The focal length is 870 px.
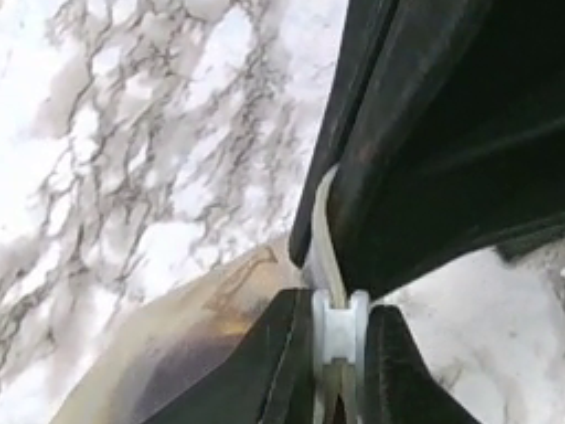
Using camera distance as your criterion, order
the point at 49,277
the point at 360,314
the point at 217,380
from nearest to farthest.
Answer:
the point at 217,380
the point at 360,314
the point at 49,277

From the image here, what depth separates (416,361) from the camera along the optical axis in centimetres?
11.2

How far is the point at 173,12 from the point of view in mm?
504

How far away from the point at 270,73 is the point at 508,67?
14.23 inches

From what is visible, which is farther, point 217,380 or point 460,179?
point 460,179

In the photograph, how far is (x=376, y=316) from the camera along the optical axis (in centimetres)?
13.2

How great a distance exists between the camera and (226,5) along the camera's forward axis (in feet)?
1.661

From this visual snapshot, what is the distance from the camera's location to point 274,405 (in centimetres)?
9.7

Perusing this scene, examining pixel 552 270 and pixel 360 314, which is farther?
pixel 552 270

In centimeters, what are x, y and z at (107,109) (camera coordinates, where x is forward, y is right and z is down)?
(47.2, -9.2, -5.4)

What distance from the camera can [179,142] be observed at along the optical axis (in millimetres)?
462

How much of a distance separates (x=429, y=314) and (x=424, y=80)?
1.011ft

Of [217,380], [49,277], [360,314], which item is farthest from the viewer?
[49,277]

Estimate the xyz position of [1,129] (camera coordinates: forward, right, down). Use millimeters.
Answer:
(465, -145, -43)

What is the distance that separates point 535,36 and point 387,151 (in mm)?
28

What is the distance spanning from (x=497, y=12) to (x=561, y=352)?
32.9 cm

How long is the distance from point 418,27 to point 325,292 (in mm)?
48

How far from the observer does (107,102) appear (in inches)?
18.63

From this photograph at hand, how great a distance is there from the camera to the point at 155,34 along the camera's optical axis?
49.6 cm

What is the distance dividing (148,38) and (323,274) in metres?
0.369

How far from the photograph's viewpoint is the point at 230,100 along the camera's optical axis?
0.475 m

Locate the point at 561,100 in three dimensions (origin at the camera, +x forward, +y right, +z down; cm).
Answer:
(13.1, 4.4, -1.7)
